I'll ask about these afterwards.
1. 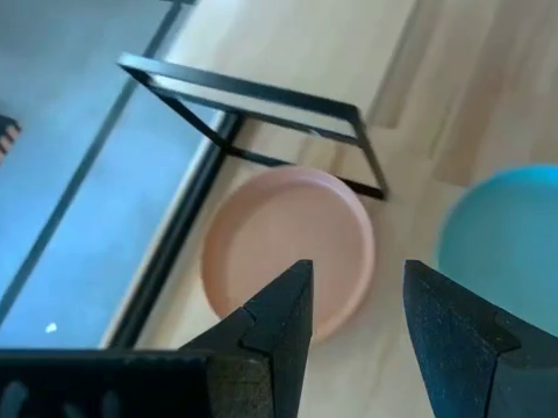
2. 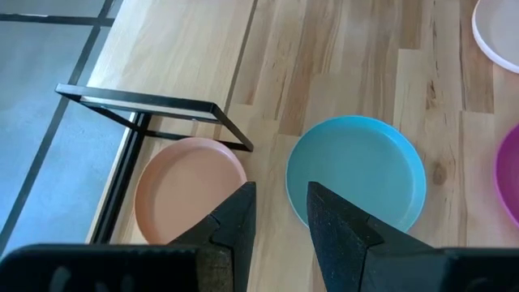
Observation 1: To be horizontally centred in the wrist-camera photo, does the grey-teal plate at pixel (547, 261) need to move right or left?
Left.
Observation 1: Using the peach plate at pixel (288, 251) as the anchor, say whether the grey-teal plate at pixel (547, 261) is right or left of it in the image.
Right.
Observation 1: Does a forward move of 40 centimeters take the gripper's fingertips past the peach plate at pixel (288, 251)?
Yes.
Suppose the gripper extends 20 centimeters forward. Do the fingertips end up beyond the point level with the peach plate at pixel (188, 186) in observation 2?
No.
